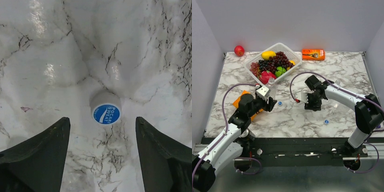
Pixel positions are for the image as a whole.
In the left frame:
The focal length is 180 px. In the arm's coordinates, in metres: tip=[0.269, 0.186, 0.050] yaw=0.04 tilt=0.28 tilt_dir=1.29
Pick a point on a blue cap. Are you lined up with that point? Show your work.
Blue cap: at (105, 113)
Where the gripper would land: (100, 104)
Offset right in the image: about 0.005 m
Offset up in the image: about -0.009 m
Image right, in the arm's axes = (cos(yaw), sin(yaw)) = (cos(0.04), sin(0.04)) = (0.999, 0.040)
Image up, in the arm's axes = (-sin(yaw), cos(yaw)) = (-0.040, 0.999)
Move = offset right * image right + offset up * image up = 0.005 * (0.999, 0.040) + (-0.009) * (-0.040, 0.999) = (0.005, -0.009) m
Target = tip + move = (0.269, 0.186) + (0.005, -0.009) = (0.274, 0.177) m
Distance to move = sqrt(0.005^2 + (-0.009)^2) = 0.010 m
Lined up (within 0.02 m)? 0.010 < 0.02, so yes
